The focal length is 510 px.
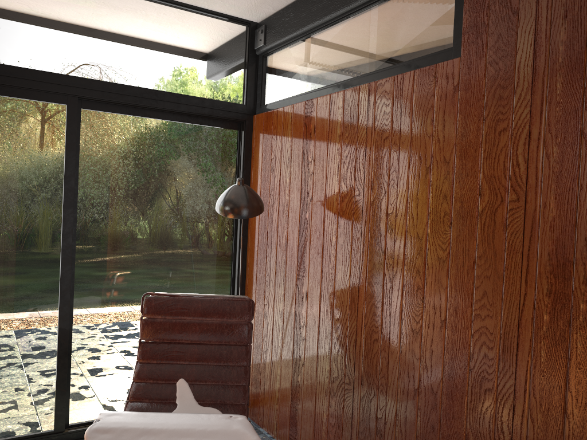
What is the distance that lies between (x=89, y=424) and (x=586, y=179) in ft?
9.25

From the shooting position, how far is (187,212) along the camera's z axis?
3214 mm

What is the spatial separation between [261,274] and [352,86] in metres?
1.32

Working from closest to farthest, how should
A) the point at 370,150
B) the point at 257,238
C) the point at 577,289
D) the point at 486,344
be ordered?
the point at 577,289
the point at 486,344
the point at 370,150
the point at 257,238

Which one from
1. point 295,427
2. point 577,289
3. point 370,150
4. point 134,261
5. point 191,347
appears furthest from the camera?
point 134,261

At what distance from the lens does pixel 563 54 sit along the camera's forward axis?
1588 mm

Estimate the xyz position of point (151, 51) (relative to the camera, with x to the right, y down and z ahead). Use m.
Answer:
(-0.84, -0.99, 3.00)

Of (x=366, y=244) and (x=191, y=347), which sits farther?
(x=191, y=347)

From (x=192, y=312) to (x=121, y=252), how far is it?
68 cm

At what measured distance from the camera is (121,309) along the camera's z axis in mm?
3022

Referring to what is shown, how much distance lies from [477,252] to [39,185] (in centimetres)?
223

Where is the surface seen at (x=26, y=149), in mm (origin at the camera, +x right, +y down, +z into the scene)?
(-1411, -373, 2682)

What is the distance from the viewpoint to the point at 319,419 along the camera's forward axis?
2.63m

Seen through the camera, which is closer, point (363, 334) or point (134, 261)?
point (363, 334)

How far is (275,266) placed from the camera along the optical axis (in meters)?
3.06

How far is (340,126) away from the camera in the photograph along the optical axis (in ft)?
8.38

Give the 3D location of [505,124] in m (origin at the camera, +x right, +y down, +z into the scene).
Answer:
(0.73, -0.33, 1.75)

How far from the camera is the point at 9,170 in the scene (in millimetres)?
2643

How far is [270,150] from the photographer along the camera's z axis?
3.15m

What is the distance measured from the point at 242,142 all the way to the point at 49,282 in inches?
56.4

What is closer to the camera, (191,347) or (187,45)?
(191,347)

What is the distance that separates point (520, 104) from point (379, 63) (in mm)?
829

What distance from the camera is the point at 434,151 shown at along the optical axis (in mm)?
2021
